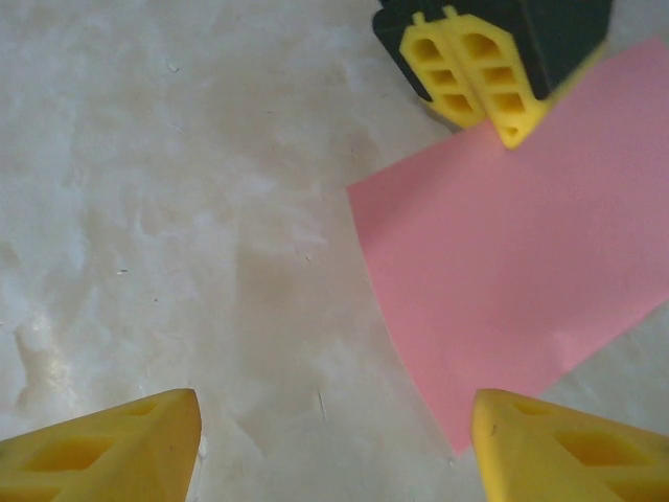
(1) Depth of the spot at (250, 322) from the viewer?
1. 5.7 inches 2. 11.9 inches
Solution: 1.
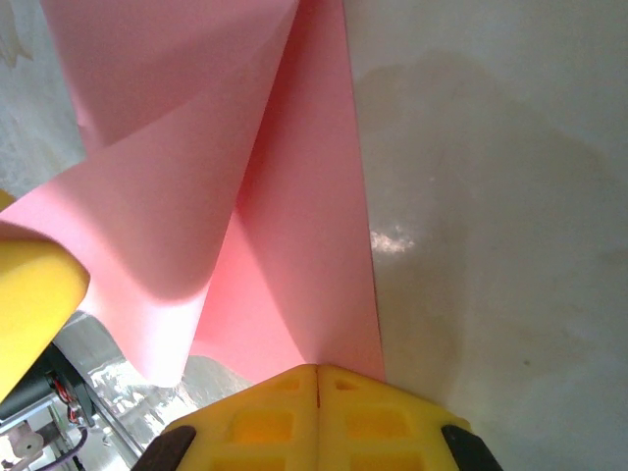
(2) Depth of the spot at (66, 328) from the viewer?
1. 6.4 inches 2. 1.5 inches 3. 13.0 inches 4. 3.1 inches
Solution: 3.
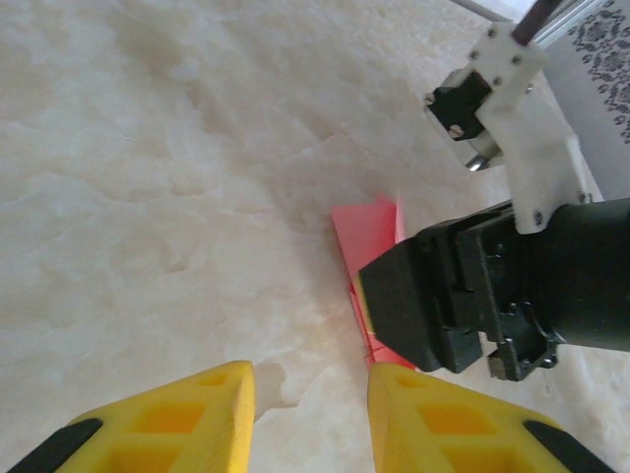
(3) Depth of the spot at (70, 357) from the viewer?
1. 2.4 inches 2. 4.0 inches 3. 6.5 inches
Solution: 3.
